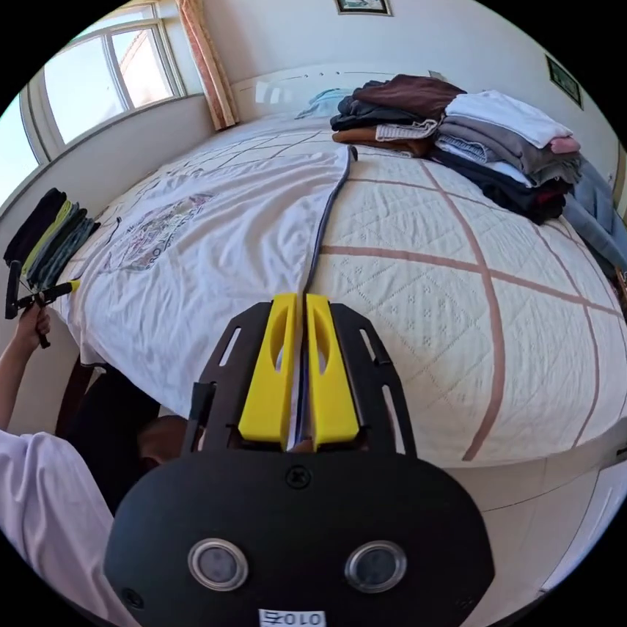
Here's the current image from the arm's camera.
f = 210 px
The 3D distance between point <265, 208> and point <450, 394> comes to 32cm.
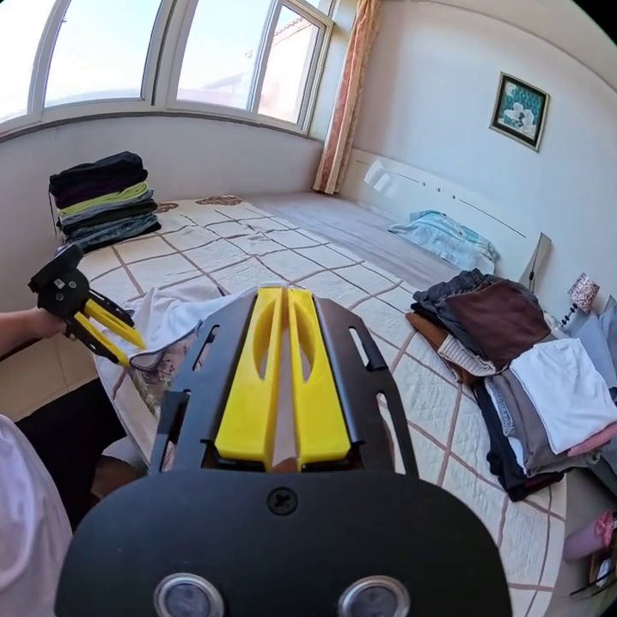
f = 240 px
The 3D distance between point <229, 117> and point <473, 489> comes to 206cm.
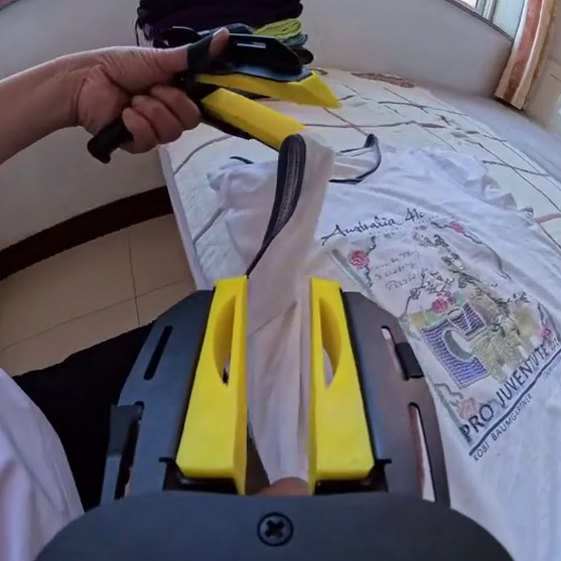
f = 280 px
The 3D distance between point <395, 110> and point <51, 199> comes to 142cm.
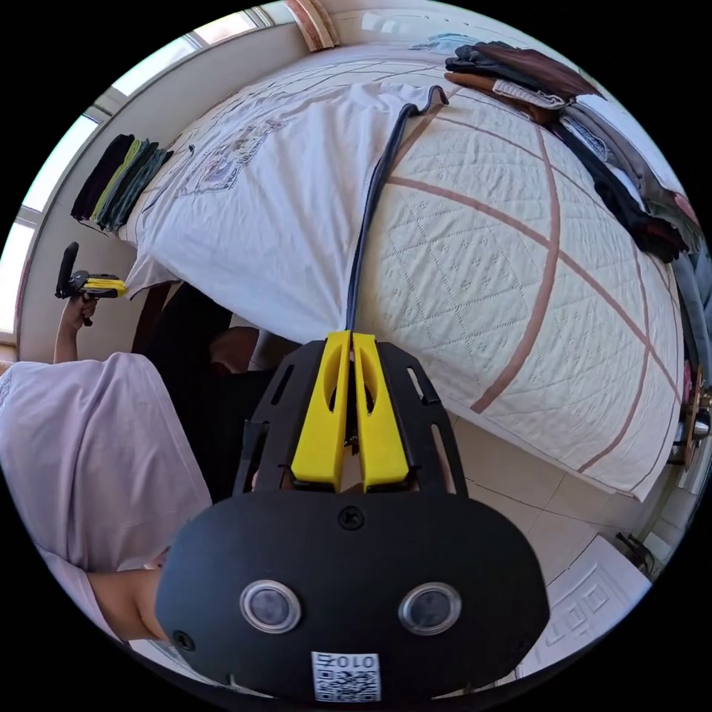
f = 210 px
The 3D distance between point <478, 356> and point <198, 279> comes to 46cm.
